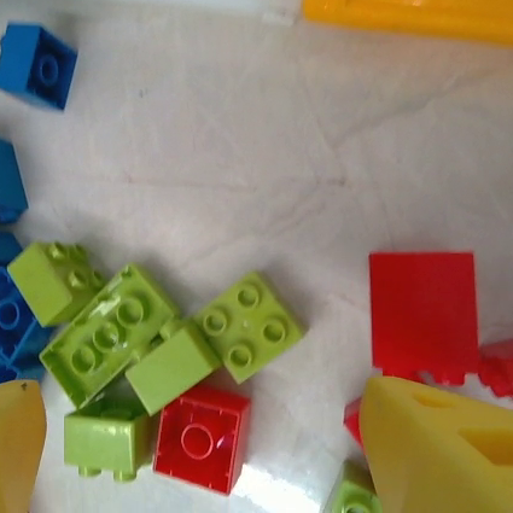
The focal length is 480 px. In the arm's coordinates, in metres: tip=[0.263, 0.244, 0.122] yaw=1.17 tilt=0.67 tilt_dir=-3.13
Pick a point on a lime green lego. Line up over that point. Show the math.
Lime green lego: at (249, 326)
Spot straight below the gripper: (273, 351)
Gap right in the image ~ -0.008 m
Gap up in the image ~ 0.009 m
Image right, in the arm's axes = (cos(yaw), sin(yaw)) = (cos(1.17), sin(1.17)) = (0.390, 0.921)
Image up, in the arm's axes = (-sin(yaw), cos(yaw)) = (-0.921, 0.390)
Move = gap right * image right + gap up * image up = -0.008 * (0.390, 0.921) + 0.009 * (-0.921, 0.390) = (-0.011, -0.004) m
Target = tip + move = (0.263, 0.244) + (-0.011, -0.004) = (0.252, 0.240) m
Distance to move = sqrt((-0.011)**2 + (-0.004)**2) = 0.012 m
Lined up to begin with (within 0.02 m)? 0.012 < 0.02, so yes
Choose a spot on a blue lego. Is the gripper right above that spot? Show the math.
Blue lego: at (36, 63)
Spot straight below the gripper: (273, 351)
Gap right in the image ~ -0.104 m
Gap up in the image ~ 0.128 m
Image right, in the arm's axes = (cos(yaw), sin(yaw)) = (cos(1.17), sin(1.17)) = (0.390, 0.921)
Image up, in the arm's axes = (-sin(yaw), cos(yaw)) = (-0.921, 0.390)
Move = gap right * image right + gap up * image up = -0.104 * (0.390, 0.921) + 0.128 * (-0.921, 0.390) = (-0.158, -0.046) m
Target = tip + move = (0.263, 0.244) + (-0.158, -0.046) = (0.105, 0.198) m
Distance to move = sqrt((-0.158)**2 + (-0.046)**2) = 0.165 m
Lined up (within 0.02 m)? 0.165 >= 0.02, so no
